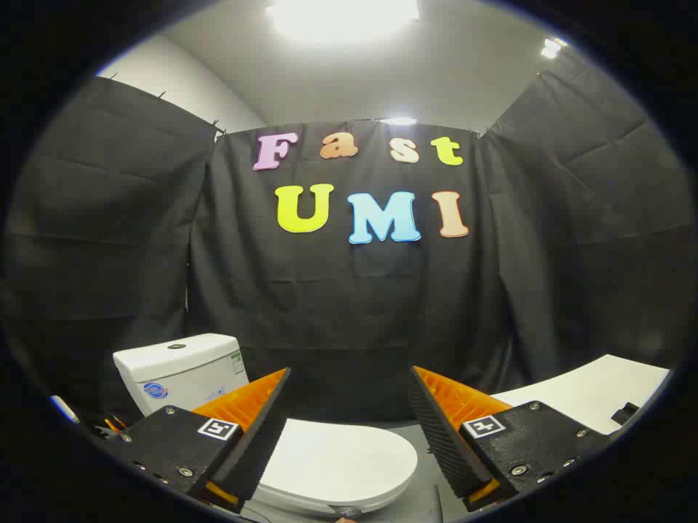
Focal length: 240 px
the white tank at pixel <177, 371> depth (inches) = 13.9
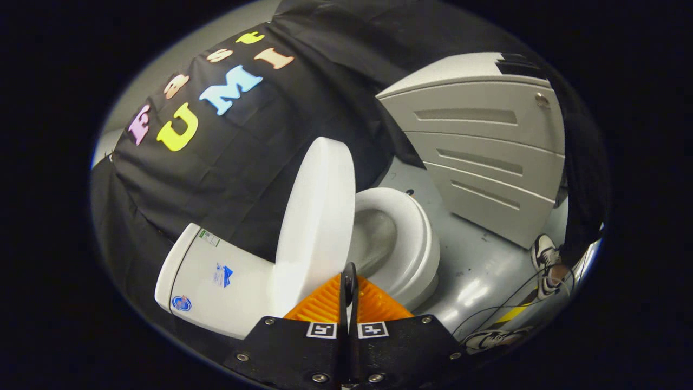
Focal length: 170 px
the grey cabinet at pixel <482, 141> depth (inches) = 9.6
